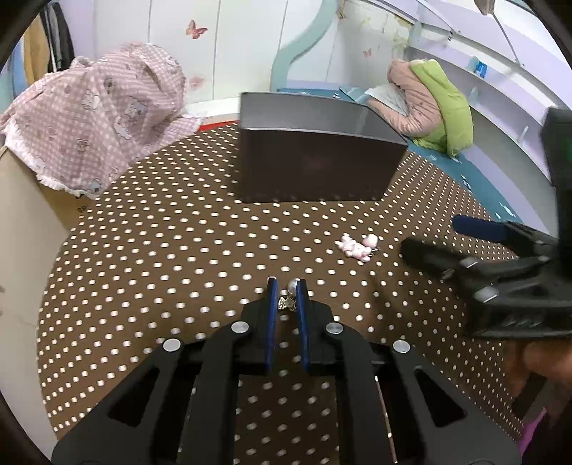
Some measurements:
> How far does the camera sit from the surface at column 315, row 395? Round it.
10 cm
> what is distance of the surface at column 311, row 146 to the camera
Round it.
15 cm
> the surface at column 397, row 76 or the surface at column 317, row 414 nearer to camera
The surface at column 317, row 414
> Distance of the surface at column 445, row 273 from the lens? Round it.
9 cm
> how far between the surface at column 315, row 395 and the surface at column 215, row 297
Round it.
9 cm
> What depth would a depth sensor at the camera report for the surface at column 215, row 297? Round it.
13 cm
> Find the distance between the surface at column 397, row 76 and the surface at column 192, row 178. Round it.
145 cm
